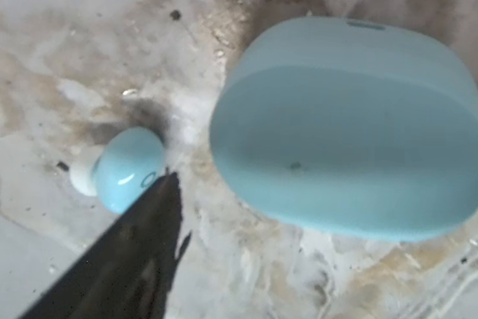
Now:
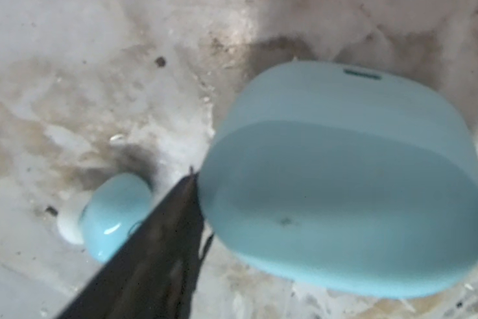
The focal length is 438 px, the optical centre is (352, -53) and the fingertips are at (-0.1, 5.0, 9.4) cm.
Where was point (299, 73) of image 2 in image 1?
[310, 28]
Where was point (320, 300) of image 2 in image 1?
[327, 256]
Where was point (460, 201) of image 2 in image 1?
[467, 157]
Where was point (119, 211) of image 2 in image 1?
[132, 163]
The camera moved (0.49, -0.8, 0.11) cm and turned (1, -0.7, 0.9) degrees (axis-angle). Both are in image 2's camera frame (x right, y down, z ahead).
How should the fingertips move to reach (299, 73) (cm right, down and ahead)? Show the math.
Match in image 1: (310, 28)
Lens distortion: small, but non-square pixels can throw off triangulation
Estimated depth: about 9.5 cm
Right of the camera = (x - centre x) * depth / focal length = (299 - 352) * 9.5 / 438 = -1.1 cm
Down from the camera = (y - centre y) * depth / focal length = (73 - (-53)) * 9.5 / 438 = 2.7 cm
From the fingertips = (right, down, depth) - fingertips = (-1.1, 2.7, 9.5) - (-0.1, 5.0, 9.4) = (-1.0, -2.3, 0.1) cm
Between the fingers? no
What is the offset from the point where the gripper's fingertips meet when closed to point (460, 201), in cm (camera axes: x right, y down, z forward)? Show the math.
Match in image 1: (467, 157)
Lens distortion: small, but non-square pixels can throw off triangulation
Estimated depth: about 8.2 cm
Right of the camera: about 2.0 cm
Down from the camera: about 4.4 cm
From the fingertips = (right, down, depth) - fingertips = (2.0, 4.4, 8.2) - (-0.1, 5.0, 9.4) = (2.1, -0.6, -1.2) cm
Between the fingers? maybe
